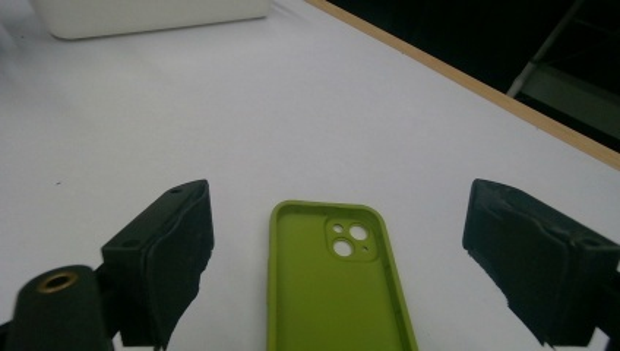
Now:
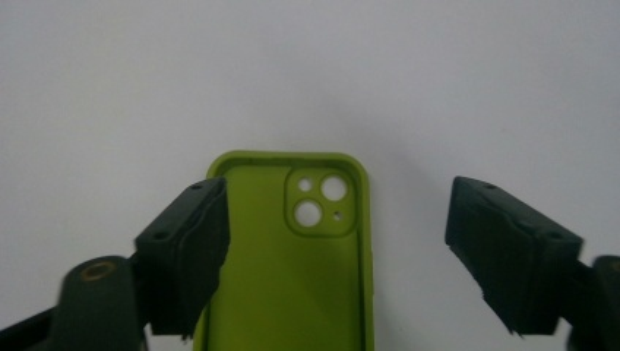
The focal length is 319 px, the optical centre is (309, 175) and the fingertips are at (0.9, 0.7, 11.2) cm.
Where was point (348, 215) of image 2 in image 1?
[373, 248]
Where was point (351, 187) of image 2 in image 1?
[371, 232]
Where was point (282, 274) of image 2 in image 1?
[331, 289]
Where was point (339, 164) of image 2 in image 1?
[363, 214]
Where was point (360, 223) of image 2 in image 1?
[384, 252]
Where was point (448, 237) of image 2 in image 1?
[466, 241]
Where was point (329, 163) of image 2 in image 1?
[355, 213]
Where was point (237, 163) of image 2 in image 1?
[288, 211]
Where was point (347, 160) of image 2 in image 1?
[369, 210]
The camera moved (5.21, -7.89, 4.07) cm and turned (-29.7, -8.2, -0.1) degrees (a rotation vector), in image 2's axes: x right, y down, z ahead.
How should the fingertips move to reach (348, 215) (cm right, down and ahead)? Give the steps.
In image 1: (373, 248)
Lens distortion: small
Corrected for the turn = (373, 248) rotated by (29.7, 8.2, 0.1) degrees = (425, 78)
Parallax in y = 78 - 215 = -137 px
Pixels from centre = 78 - 175 = -97 px
Depth = (focal length * move down - pixels from centre * move ahead) / parallax = (319 * (-7.89) - (-97) * 4.07) / (-137) = (-2516.91 - (-394.79)) / (-137) = -2122.12 / (-137) = 15.5 cm
Right of the camera = (x - centre x) * depth / focal length = (348 - 309) * 15.5 / 319 = 1.9 cm
Down from the camera = (y - centre y) * depth / focal length = (215 - 175) * 15.5 / 319 = 1.9 cm
From the fingertips = (right, down, depth) - fingertips = (1.9, 1.9, 15.5) - (0.9, 0.7, 11.2) = (1.0, 1.2, 4.3) cm
Between the fingers? no
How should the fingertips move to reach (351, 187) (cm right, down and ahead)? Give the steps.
In image 1: (371, 232)
Lens distortion: small
Corrected for the turn = (371, 232) rotated by (29.7, 8.2, 0.1) degrees = (425, 60)
Parallax in y = 60 - 187 = -127 px
Pixels from centre = 60 - 175 = -115 px
Depth = (focal length * move down - pixels from centre * move ahead) / parallax = (319 * (-7.89) - (-115) * 4.07) / (-127) = (-2516.91 - (-468.05)) / (-127) = -2048.86 / (-127) = 16.1 cm
Right of the camera = (x - centre x) * depth / focal length = (351 - 309) * 16.1 / 319 = 2.1 cm
Down from the camera = (y - centre y) * depth / focal length = (187 - 175) * 16.1 / 319 = 0.6 cm
From the fingertips = (right, down, depth) - fingertips = (2.1, 0.6, 16.1) - (0.9, 0.7, 11.2) = (1.2, -0.1, 4.9) cm
Between the fingers? no
